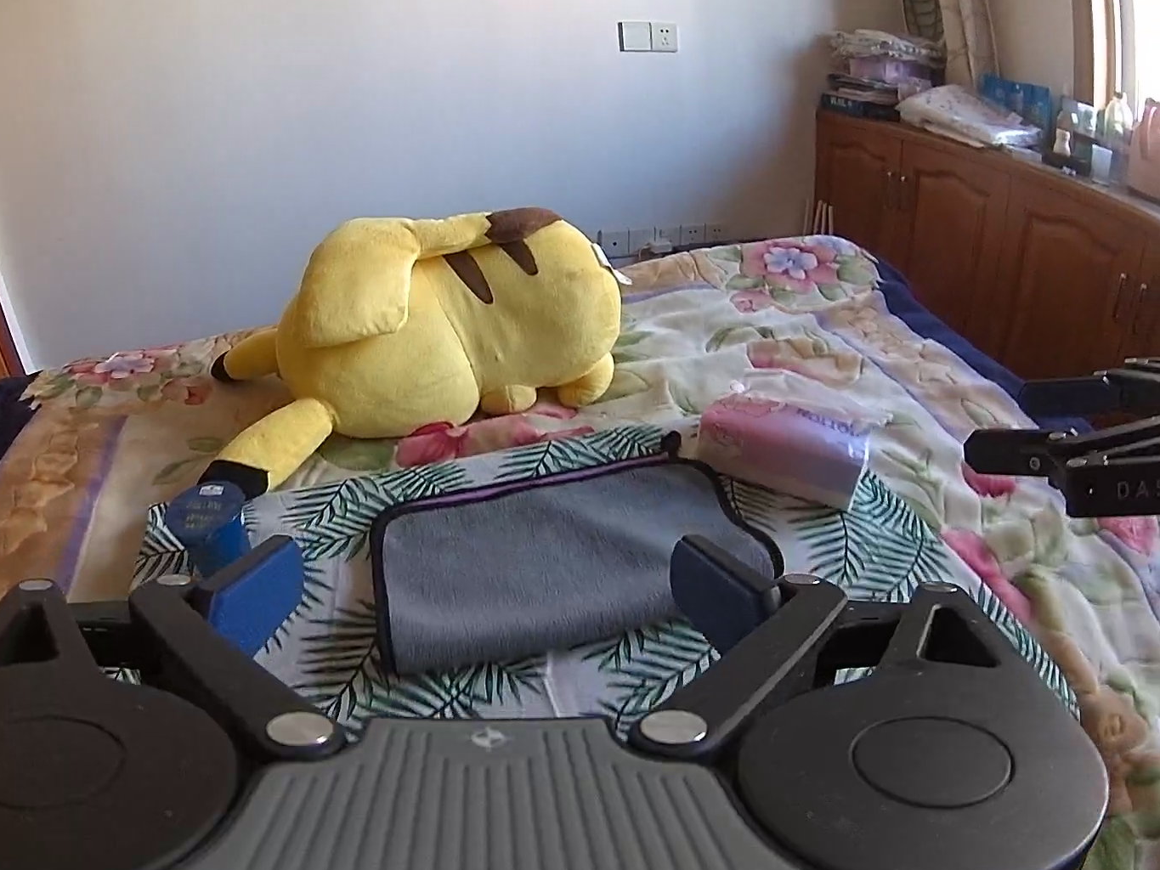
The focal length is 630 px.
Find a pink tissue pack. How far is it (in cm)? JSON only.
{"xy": [808, 454], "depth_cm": 47.2}
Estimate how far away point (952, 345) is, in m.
0.735
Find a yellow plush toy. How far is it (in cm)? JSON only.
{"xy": [411, 324], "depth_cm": 61.3}
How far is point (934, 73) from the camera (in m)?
1.265
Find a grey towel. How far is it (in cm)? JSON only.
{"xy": [563, 561], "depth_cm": 44.6}
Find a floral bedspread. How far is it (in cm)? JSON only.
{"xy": [789, 316], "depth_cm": 83.1}
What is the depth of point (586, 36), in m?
1.401
